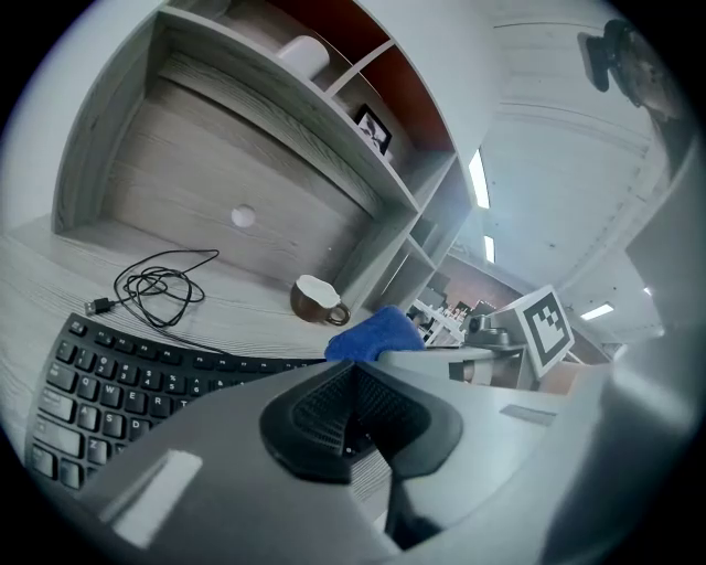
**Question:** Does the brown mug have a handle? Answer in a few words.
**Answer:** Yes, it has one.

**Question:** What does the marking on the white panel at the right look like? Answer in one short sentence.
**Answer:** It is a black square with a blocky white pattern inside, like a printed marker tag.

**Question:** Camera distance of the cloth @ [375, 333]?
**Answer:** 16.4 cm.

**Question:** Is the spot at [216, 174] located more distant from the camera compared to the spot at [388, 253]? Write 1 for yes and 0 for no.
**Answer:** 0

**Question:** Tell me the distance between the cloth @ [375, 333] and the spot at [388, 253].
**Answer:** approx 27.8 cm

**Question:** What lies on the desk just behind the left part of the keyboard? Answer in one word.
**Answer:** Cable

